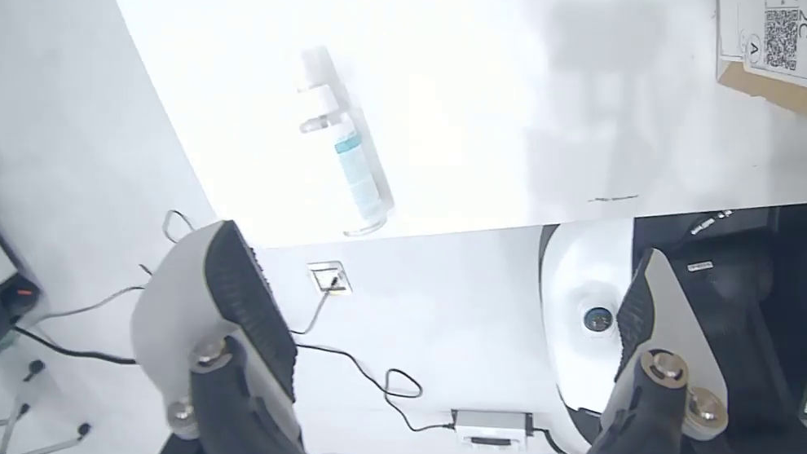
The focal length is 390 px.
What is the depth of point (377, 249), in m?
1.109
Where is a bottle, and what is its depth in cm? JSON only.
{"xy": [321, 112], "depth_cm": 27.8}
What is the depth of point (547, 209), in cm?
31.6
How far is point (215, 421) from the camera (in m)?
0.067
